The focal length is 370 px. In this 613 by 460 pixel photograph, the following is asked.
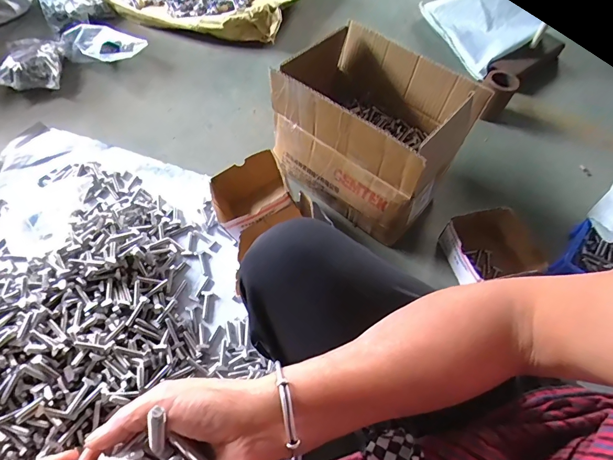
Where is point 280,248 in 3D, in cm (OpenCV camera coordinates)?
(-2.4, 1.7, 33.1)

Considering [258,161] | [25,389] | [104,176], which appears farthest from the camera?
[104,176]

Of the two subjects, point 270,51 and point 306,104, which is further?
point 270,51

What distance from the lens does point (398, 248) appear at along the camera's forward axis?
0.792 m

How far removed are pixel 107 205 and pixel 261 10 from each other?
0.698 metres

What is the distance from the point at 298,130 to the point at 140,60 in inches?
25.30

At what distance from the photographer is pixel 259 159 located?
744 millimetres

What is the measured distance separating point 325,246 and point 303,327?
0.251 feet

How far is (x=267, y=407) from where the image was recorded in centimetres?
23.9

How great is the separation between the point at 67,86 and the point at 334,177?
30.96 inches

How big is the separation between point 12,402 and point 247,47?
1.012 metres

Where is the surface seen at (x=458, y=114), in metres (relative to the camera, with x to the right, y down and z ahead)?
(0.265, -0.202, 0.648)

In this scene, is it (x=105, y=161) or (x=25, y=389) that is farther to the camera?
(x=105, y=161)

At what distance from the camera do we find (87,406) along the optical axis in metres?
0.560

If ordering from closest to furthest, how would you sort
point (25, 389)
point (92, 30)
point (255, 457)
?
point (255, 457)
point (25, 389)
point (92, 30)

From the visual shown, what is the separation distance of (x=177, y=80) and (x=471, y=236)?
2.813 feet

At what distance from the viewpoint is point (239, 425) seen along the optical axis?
9.19 inches

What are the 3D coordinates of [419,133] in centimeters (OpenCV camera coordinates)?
(24.5, -21.0, 80.4)

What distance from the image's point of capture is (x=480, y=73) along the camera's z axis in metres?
0.993

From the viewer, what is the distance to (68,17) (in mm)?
1025

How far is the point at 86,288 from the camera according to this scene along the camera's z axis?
65.5 centimetres

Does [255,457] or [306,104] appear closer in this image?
[255,457]

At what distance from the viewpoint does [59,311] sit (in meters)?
0.619
